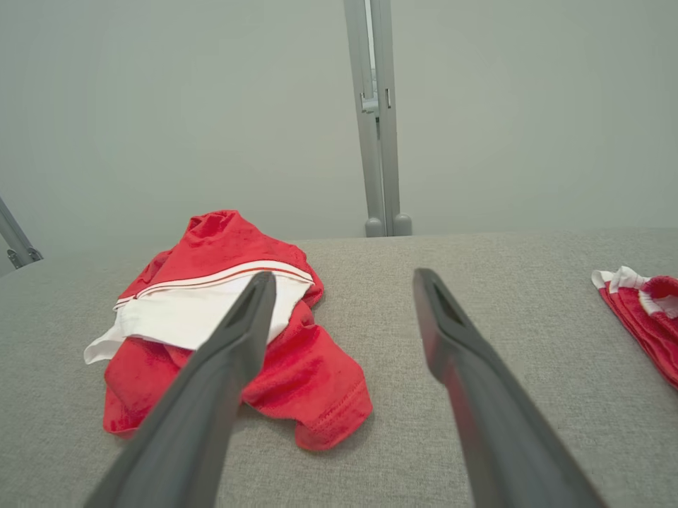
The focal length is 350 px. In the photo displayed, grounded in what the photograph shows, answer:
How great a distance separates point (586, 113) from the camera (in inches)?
23.25

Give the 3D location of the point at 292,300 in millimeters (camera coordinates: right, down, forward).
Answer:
(-35, 35, 262)

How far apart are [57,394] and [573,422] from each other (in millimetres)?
378

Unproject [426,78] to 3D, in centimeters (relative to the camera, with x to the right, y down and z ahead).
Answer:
(15.3, -30.6, 60.0)

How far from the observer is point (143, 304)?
26.1 centimetres

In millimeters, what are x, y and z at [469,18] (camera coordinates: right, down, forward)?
(208, -376, 545)

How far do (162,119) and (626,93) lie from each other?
84.3 centimetres

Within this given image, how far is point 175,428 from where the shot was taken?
0.061 m

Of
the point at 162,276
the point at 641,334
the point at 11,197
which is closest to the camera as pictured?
the point at 641,334

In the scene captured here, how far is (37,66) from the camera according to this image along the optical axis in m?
0.652

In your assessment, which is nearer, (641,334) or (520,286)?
(641,334)

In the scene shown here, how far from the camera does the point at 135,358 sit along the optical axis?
0.767 feet

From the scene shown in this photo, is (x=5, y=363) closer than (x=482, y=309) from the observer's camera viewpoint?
No

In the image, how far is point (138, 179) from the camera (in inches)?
30.07

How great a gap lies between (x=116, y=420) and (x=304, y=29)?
0.613 m

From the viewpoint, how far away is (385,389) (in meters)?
0.235

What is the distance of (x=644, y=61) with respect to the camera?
0.538 metres

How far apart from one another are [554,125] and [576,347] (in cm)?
50.9

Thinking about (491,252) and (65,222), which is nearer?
(491,252)

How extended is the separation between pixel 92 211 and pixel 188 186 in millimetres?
279

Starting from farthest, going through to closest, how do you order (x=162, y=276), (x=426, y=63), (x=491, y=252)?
(x=426, y=63) > (x=491, y=252) > (x=162, y=276)

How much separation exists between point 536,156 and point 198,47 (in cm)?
64.6

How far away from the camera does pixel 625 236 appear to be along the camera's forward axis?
36.9cm
